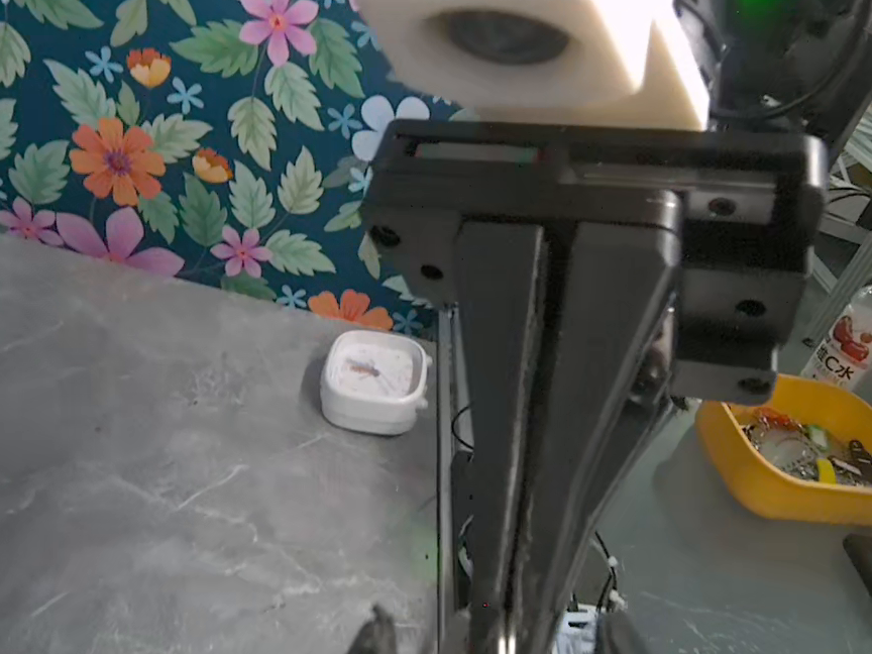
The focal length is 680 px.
Hey, how wide's the white rounded clock (centimeters)? Round it. Just the number.
9
how far away is the white rounded clock from the camera in this shot
(in centimeters) Round it. Just the number.
61
